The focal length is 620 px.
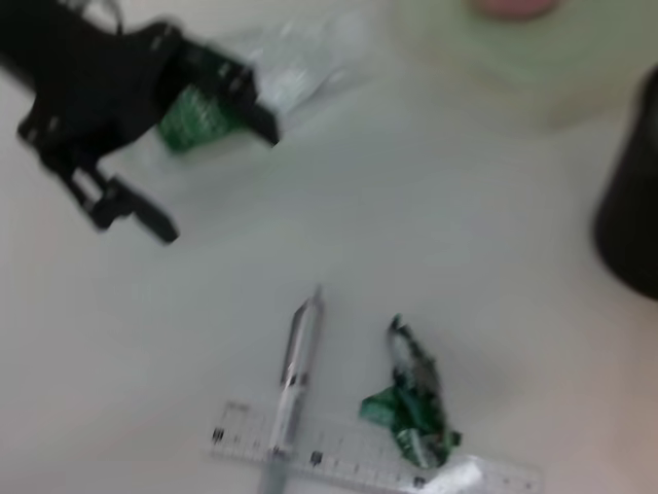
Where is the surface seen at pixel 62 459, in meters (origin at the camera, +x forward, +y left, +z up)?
(0.322, 0.140, -0.108)

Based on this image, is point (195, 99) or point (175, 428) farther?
point (195, 99)

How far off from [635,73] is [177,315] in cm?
32.5

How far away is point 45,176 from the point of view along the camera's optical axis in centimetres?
42.2

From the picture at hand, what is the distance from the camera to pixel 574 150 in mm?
384

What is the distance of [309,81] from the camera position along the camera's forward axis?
1.411 feet

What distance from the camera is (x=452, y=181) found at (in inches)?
15.05

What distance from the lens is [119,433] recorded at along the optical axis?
1.069 ft

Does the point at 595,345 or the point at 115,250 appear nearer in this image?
the point at 595,345

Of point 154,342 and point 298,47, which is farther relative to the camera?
point 298,47

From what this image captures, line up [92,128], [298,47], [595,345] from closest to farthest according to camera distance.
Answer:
1. [92,128]
2. [595,345]
3. [298,47]

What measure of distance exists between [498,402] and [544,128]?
18.0 centimetres

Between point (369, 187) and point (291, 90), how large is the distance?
0.312ft

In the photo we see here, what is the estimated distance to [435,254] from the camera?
1.175 feet

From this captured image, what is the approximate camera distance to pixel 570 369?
31.8 centimetres

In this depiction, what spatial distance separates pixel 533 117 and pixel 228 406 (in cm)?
25.7

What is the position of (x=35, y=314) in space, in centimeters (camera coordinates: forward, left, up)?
(36.7, 17.5, -3.9)

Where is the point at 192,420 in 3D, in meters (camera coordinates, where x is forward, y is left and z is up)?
(0.325, 0.074, -0.089)

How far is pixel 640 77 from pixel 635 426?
0.226 m

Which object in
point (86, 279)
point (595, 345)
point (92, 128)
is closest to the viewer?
point (92, 128)

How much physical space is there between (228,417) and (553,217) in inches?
8.39

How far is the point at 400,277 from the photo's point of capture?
353mm

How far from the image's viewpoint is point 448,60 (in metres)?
0.433
